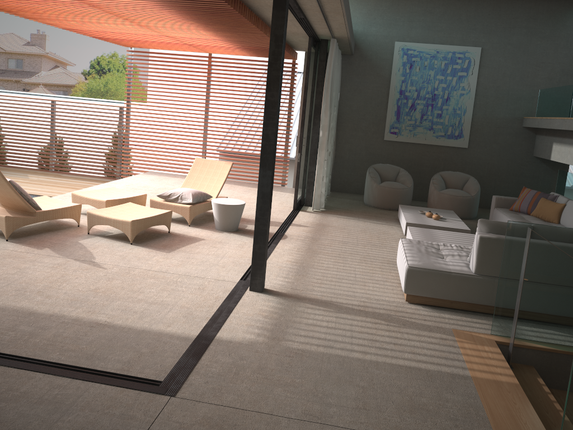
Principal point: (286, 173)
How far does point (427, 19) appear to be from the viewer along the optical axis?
10152 mm

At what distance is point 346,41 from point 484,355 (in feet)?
19.8

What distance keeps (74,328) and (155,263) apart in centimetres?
158

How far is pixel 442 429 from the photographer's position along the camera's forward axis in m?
2.81

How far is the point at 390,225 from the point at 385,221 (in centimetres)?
26

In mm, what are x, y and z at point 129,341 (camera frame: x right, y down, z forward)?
(-1121, 1197, 3531)

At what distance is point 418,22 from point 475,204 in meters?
3.93

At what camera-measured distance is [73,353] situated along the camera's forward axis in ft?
10.8

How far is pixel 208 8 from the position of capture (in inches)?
221

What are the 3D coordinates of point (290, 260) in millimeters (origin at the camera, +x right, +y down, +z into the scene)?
(42, 998, 5667)

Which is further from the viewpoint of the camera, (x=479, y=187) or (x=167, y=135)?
(x=167, y=135)

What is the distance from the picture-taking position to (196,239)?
20.5 feet

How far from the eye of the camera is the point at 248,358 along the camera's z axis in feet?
11.2

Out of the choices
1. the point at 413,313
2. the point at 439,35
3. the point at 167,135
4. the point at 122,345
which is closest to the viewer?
the point at 122,345

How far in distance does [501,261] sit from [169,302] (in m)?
2.97

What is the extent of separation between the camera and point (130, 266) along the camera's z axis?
507 centimetres

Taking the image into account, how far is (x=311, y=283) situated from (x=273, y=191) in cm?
543

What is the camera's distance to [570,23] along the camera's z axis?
9.74 meters

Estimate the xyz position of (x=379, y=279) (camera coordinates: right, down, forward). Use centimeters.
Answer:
(100, 113, 528)

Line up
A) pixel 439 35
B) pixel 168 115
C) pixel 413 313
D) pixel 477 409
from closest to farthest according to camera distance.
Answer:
pixel 477 409
pixel 413 313
pixel 439 35
pixel 168 115

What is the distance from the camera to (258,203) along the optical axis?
4.52 metres

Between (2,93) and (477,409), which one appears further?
(2,93)

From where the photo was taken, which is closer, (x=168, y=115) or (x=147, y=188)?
(x=147, y=188)
